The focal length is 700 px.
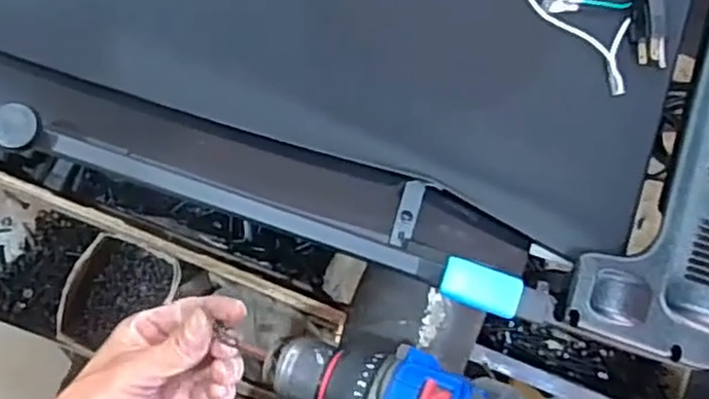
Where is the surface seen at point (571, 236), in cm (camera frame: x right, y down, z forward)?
(16.1, 2.6, 54.5)

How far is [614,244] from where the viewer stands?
1.808 ft

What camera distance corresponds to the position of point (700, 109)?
1.784 ft

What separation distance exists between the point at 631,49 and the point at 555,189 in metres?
0.121

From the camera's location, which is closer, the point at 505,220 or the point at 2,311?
the point at 505,220

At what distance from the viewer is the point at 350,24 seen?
0.562m

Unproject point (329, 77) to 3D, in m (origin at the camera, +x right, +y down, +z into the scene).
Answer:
(-0.022, -0.101, 0.573)

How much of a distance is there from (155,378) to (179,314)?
4.2 centimetres

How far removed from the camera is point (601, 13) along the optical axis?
54.9cm

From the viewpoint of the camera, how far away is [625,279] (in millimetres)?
522

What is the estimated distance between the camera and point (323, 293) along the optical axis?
817mm

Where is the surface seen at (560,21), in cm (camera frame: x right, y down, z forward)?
(15.4, -13.7, 54.3)

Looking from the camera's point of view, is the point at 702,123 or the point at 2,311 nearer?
the point at 702,123

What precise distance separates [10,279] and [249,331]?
0.908 feet

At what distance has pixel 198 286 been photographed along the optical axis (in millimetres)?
806

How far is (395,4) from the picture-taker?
553 mm

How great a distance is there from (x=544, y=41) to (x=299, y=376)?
0.321 meters

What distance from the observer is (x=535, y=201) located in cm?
55.2

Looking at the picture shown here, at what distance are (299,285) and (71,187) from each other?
0.931 feet

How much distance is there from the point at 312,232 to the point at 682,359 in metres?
0.280
